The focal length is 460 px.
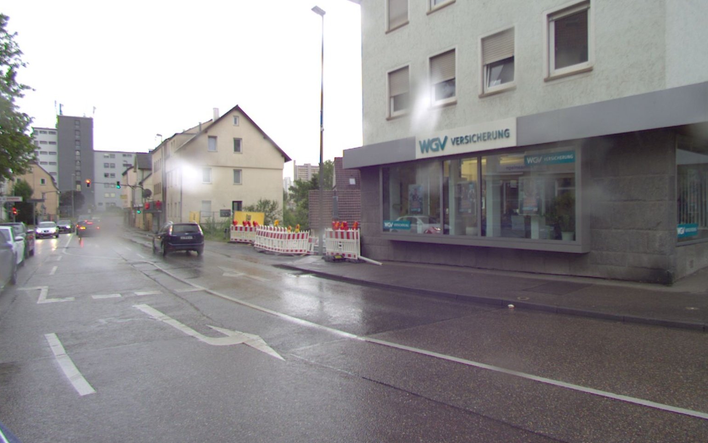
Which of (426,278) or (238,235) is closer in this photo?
(426,278)

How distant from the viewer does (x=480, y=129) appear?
1120 centimetres

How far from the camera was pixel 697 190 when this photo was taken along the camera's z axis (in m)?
12.7

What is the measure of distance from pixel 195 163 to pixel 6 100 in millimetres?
14675

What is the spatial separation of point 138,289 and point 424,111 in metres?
8.96

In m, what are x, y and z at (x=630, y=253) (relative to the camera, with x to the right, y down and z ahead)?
(5.57, 0.63, 9.13)

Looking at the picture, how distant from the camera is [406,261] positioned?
47.3 ft

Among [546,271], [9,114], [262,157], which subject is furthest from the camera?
[262,157]

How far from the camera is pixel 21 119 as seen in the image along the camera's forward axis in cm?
2712

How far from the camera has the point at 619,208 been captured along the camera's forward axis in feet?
30.3

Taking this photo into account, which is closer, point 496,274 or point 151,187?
point 496,274

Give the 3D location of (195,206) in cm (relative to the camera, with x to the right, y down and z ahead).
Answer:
(-1413, -137, 4152)

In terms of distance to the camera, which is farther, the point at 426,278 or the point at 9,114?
the point at 9,114

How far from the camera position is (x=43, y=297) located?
982cm

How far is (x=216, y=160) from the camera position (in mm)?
42376

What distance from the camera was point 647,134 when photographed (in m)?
8.80

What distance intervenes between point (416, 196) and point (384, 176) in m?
1.42

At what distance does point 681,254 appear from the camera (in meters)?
8.70

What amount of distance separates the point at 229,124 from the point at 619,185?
3865 centimetres

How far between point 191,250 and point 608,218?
16.0 metres

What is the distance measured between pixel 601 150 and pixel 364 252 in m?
8.52

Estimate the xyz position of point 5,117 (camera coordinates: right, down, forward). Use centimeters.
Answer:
(-1789, -518, 2410)

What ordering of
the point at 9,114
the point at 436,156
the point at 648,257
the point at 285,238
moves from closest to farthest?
the point at 648,257 < the point at 436,156 < the point at 285,238 < the point at 9,114
